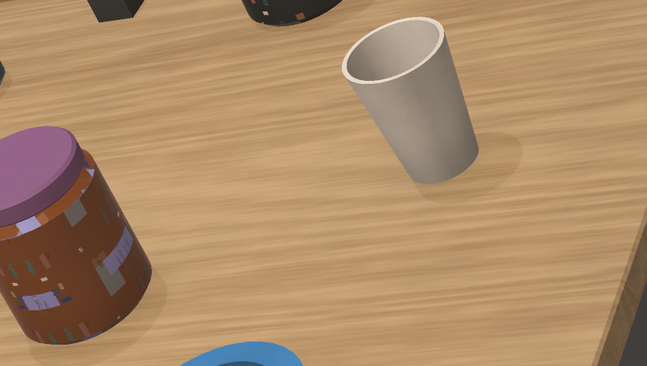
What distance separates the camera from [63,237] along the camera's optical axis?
1.570 metres

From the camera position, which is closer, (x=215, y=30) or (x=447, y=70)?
(x=447, y=70)

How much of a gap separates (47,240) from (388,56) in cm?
23.3

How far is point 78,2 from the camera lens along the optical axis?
1.983 meters

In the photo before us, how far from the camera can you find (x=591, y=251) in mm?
1485

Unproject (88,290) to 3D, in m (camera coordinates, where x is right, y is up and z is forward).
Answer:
(-0.140, -0.064, 1.590)

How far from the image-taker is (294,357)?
57.99 inches

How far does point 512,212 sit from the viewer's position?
1545 mm

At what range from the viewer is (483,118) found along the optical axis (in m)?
1.637

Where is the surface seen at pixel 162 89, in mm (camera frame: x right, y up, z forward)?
(-110, 64, 1826)

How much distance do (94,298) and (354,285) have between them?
0.162m

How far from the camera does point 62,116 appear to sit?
1.852m

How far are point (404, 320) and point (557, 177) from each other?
13.3 centimetres

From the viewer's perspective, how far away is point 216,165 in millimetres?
1718

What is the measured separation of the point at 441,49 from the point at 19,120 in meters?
0.423

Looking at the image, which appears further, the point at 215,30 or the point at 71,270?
the point at 215,30

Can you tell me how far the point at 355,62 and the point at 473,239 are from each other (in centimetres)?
13.6

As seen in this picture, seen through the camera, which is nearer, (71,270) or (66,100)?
(71,270)

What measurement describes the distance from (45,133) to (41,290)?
0.316 ft

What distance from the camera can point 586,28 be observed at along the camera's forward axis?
65.88 inches

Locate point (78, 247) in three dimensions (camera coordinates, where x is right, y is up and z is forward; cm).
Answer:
(-14.5, -3.8, 157.8)
